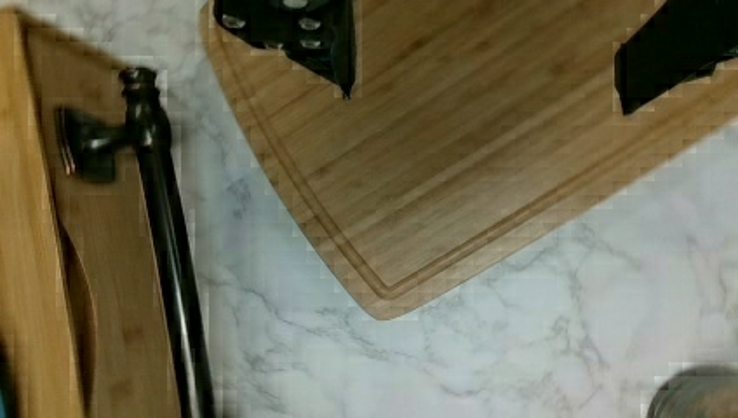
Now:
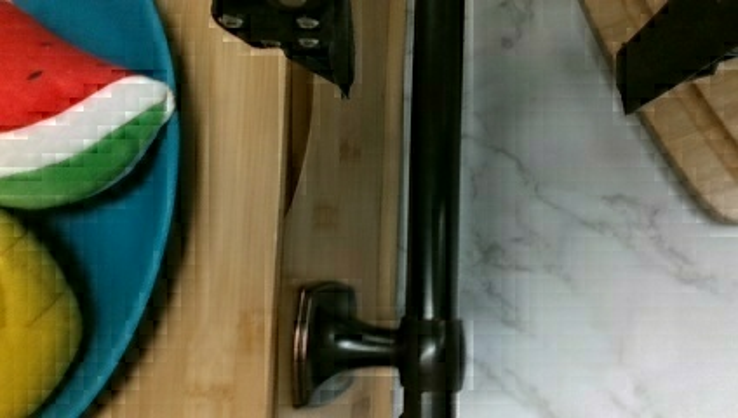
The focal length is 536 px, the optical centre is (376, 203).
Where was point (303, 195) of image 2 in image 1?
[100, 388]
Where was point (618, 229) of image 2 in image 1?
[329, 331]
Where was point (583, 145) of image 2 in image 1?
[299, 279]
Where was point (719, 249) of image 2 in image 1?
[385, 333]
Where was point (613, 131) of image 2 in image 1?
[314, 268]
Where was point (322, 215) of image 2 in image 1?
[118, 391]
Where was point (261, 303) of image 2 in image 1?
out of view
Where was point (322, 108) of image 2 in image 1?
[102, 320]
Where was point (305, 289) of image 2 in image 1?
out of view
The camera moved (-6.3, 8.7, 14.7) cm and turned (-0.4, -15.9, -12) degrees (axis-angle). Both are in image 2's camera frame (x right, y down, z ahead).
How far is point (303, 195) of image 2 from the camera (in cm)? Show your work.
Same point in image 1: (100, 388)
Lens distortion: small
Without the rotation = (100, 388) rotated by (0.4, 15.9, 12) degrees = (240, 325)
Shift in y = 325 - 195 = 130 px
Pixels from centre = 325 - 203 = 122 px
Depth = (focal length * move down - pixels from centre * move ahead) / shift = (536 * 8.7 - 122 * 14.7) / 130 = (4663.2 - 1793.4) / 130 = 2869.8 / 130 = 22.1 cm
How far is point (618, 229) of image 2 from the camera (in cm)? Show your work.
Same point in image 1: (329, 331)
Lens distortion: small
Without the rotation = (329, 331) rotated by (0.4, 15.9, 12) degrees = (452, 331)
Shift in x = 452 - 618 = -166 px
Pixels from centre = 452 - 376 = 76 px
Depth = (focal length * move right - pixels from centre * move ahead) / shift = (536 * (-6.3) - 76 * 14.7) / (-166) = (-3376.8 - 1117.2) / (-166) = -4494 / (-166) = 27.1 cm
